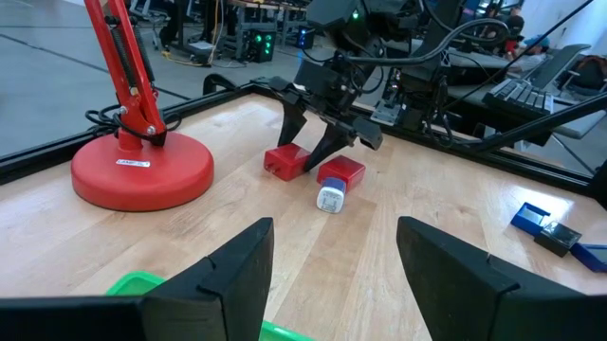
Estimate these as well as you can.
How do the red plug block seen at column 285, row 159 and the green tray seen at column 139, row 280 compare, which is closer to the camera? It's the green tray.
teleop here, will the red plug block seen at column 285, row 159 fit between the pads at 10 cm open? yes
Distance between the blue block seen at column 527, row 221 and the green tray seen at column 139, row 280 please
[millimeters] Around 456 mm.
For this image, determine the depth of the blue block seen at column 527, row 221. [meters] 0.407 m, roughly.
